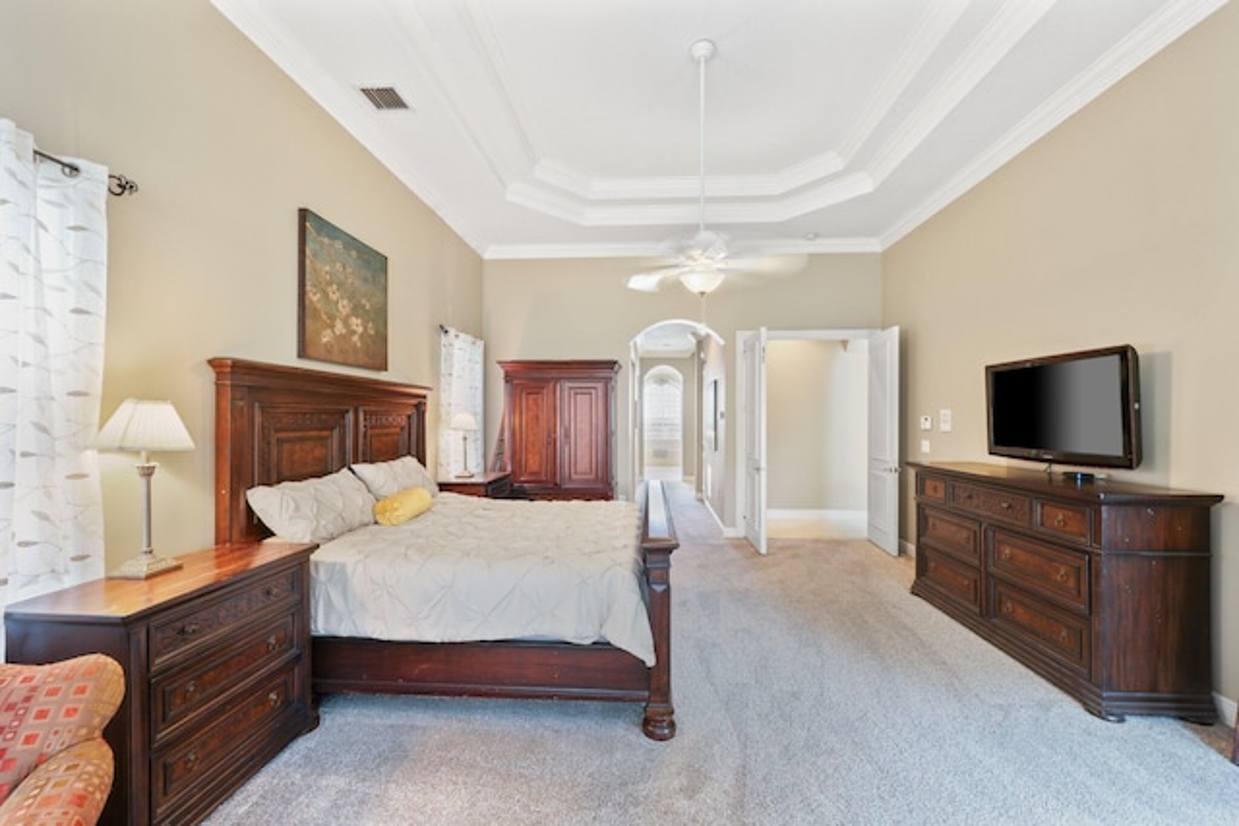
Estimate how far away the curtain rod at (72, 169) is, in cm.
199.3
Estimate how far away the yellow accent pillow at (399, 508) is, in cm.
307.5
